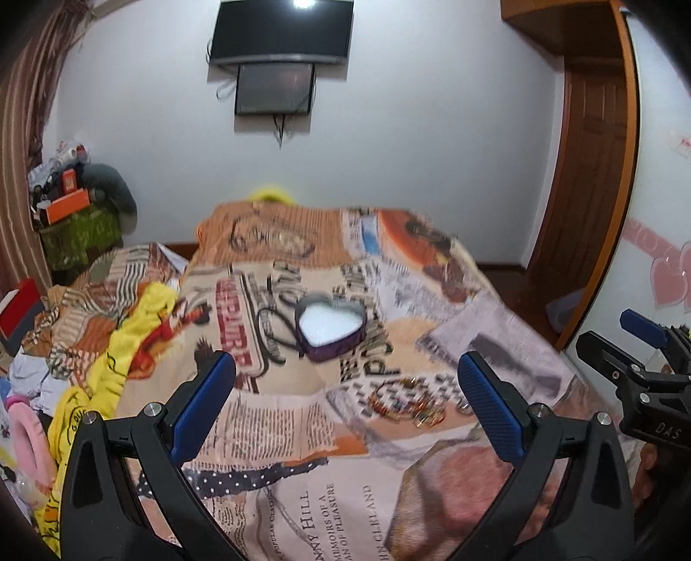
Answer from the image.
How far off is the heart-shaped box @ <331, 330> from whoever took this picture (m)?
0.355 m.
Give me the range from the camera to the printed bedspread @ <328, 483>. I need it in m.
0.157 m.
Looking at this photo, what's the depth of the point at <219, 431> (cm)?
21.0 cm.
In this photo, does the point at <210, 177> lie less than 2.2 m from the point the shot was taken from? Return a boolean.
True
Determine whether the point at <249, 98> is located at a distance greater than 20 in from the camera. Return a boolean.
True
